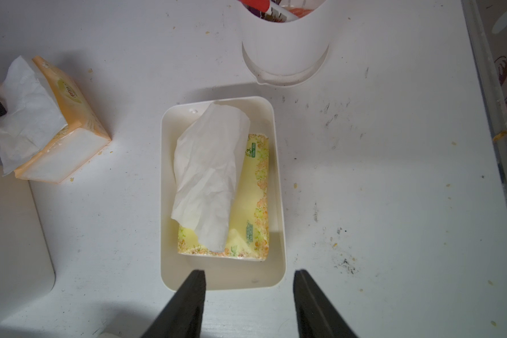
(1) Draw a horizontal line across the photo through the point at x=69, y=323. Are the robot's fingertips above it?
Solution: Yes
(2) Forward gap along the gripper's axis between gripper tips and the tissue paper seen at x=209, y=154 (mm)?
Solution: Approximately 115 millimetres
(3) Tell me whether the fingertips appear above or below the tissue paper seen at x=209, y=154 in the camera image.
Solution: Below
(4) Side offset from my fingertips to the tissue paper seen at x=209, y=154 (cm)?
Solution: 3.8 centimetres left
